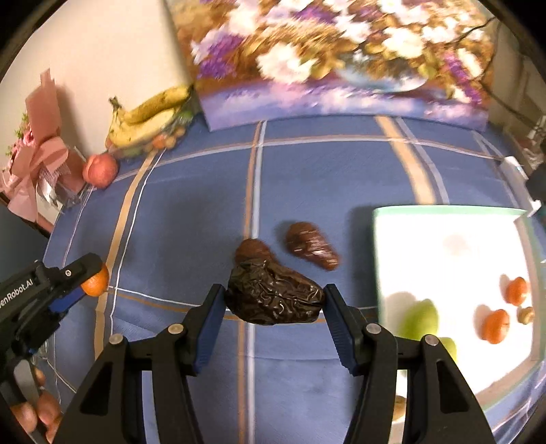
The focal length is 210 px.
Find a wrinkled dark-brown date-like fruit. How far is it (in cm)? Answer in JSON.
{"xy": [266, 293], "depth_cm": 10.5}
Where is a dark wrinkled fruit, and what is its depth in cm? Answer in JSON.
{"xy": [251, 248], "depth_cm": 19.1}
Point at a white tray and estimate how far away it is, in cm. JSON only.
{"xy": [450, 272], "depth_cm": 16.1}
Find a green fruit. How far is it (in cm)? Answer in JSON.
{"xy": [419, 321], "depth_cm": 12.4}
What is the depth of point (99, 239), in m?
0.28
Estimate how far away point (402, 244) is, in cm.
18.7
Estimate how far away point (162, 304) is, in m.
0.21
